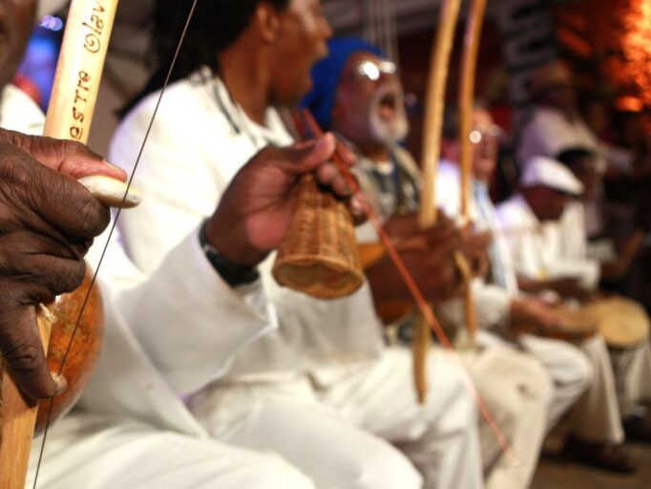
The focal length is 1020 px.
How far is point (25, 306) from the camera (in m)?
1.482
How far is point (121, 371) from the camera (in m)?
1.916
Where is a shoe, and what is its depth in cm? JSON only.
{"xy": [598, 456], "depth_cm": 352.1}
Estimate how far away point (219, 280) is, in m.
1.851
